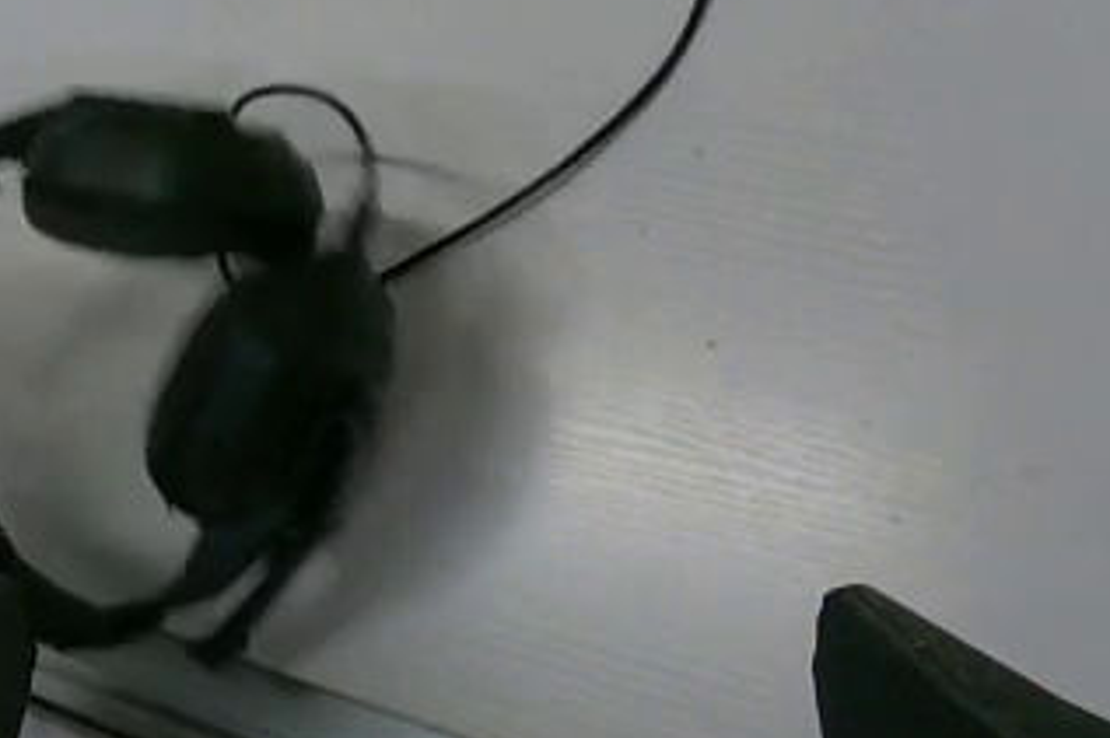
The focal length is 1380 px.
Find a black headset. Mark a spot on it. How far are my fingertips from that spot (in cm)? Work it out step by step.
Where the fingertips would meet: pixel (414, 614), depth ≈ 14.9 cm
Black headset: pixel (264, 421), depth ≈ 39.0 cm
Ahead = object depth − fingertip depth = 39.0 − 14.9 = 24.1 cm
Right of the fingertips ≈ -5.2 cm
Down from the fingertips ≈ -2.4 cm
Distance = √(ahead² + right² + down²) = √(24.1² + (-5.2)² + (-2.4)²) = 24.8 cm
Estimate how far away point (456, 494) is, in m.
0.444
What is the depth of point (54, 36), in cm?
55.9
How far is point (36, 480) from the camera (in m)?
0.520
